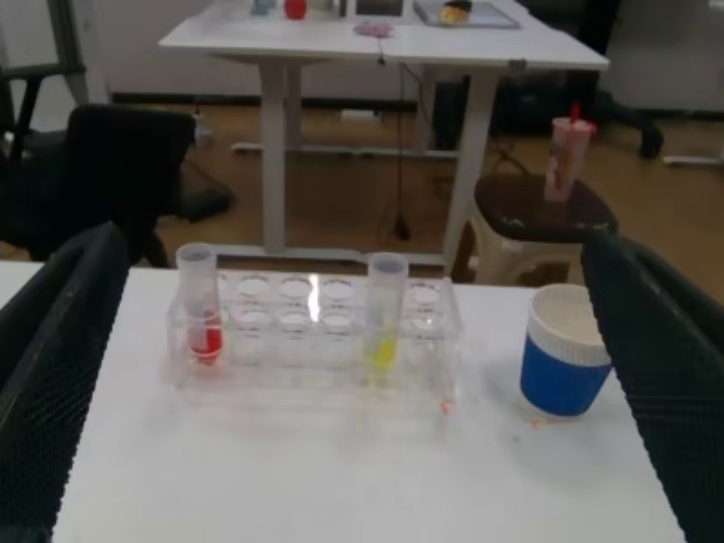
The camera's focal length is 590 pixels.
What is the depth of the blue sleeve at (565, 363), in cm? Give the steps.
Real size ≈ 10.7 cm
Endpoints: (559, 416), (576, 285)
Size in the image = √((576 - 559)² + (416 - 285)²) = 132 px
Distance = focal length · real size / size in the image = 590 · 10.7 / 132 = 47.8 cm
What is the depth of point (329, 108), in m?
3.353
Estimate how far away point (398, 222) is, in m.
2.165
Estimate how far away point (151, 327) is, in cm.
57.3
